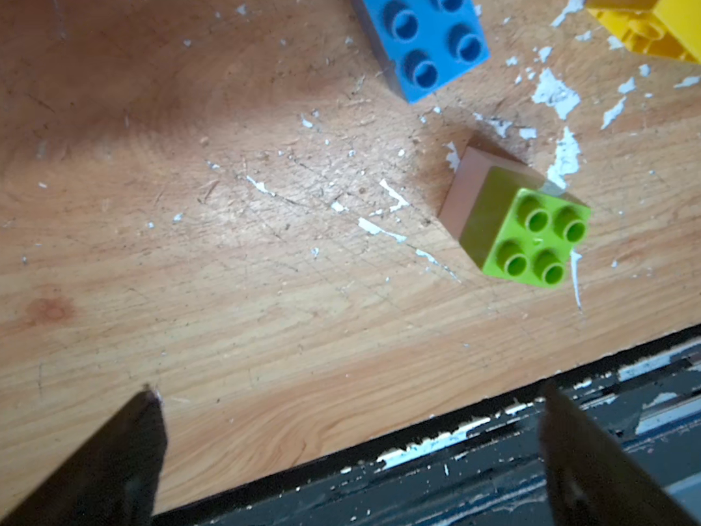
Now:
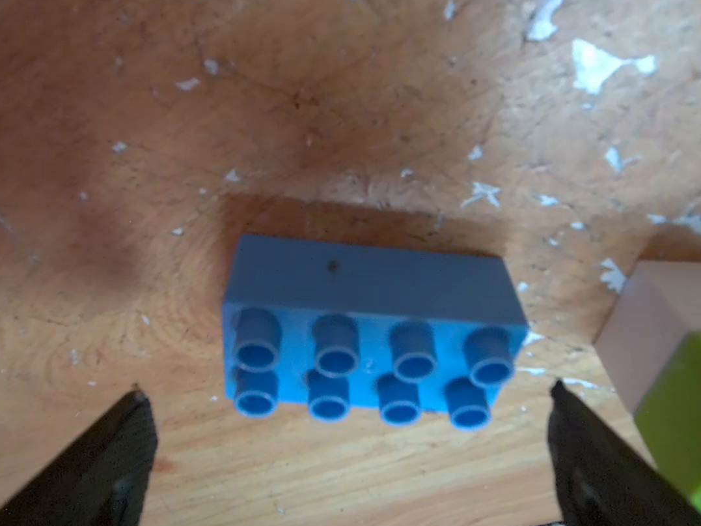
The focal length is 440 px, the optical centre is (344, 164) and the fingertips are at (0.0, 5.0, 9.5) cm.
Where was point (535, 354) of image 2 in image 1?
[401, 220]
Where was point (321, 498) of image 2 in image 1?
[203, 380]
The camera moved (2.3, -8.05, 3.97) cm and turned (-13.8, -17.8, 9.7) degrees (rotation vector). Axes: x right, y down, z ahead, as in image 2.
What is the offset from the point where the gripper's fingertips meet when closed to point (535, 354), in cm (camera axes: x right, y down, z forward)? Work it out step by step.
Same point in image 1: (401, 220)
Lens distortion: small
With the camera's turn undone = (401, 220) rotated by (13.8, 17.8, -9.7) degrees = (551, 89)
Shift in y = 89 − 354 = -265 px
Pixels from centre = 89 − 164 = -75 px
Depth = (focal length × move down − pixels from centre × move ahead) ÷ shift = (440 × (-8.05) − (-75) × 3.97) ÷ (-265) = (-3542 − (-297.75)) ÷ (-265) = -3244.25 ÷ (-265) = 12.2 cm
Right of the camera ≈ 5.3 cm
Down from the camera ≈ 4.9 cm
Offset = (right, down, depth) − fingertips = (5.3, 4.9, 12.2) − (0.0, 5.0, 9.5) = (5.3, -0.1, 2.7) cm
If I closed now, would that point be between the fingertips? no
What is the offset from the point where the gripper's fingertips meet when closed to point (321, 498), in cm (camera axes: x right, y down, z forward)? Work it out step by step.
Same point in image 1: (203, 380)
Lens distortion: small
With the camera's turn undone = (203, 380) rotated by (13.8, 17.8, -9.7) degrees = (375, 262)
Shift in y = 262 − 498 = -236 px
Pixels from centre = 262 − 164 = 98 px
Depth = (focal length × move down − pixels from centre × move ahead) ÷ shift = (440 × (-8.05) − 98 × 3.97) ÷ (-236) = (-3542 − 389.06) ÷ (-236) = -3931.06 ÷ (-236) = 16.7 cm
Right of the camera ≈ -0.9 cm
Down from the camera ≈ 11.9 cm
Offset = (right, down, depth) − fingertips = (-0.9, 11.9, 16.7) − (0.0, 5.0, 9.5) = (-0.9, 6.9, 7.2) cm
If I closed now, would that point be between the fingertips? no
